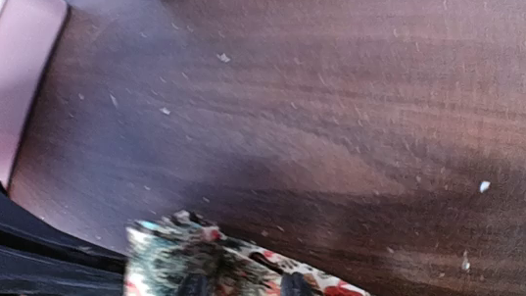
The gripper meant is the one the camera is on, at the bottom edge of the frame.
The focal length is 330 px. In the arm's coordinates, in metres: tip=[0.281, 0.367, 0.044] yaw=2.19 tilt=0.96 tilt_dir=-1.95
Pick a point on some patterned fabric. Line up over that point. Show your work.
Patterned fabric: at (172, 248)
Where the gripper would land: (242, 288)
Error right in the picture ≈ -0.018 m
Error up in the picture ≈ 0.013 m
Picture right, in the arm's axes = (cos(yaw), sin(yaw)) = (cos(2.19), sin(2.19)) = (-0.580, 0.814)
Picture up, in the arm's axes = (-sin(yaw), cos(yaw)) = (-0.814, -0.580)
Move = error right · picture right + error up · picture up = -0.018 · (-0.580, 0.814) + 0.013 · (-0.814, -0.580) = (0.000, -0.022) m
New position = tip + move = (0.281, 0.367) + (0.000, -0.022) = (0.281, 0.345) m
Length of the move = √(0.000² + (-0.022)²) = 0.022 m
Lined up before moving (within 0.02 m)? 0.022 ≥ 0.02, so no
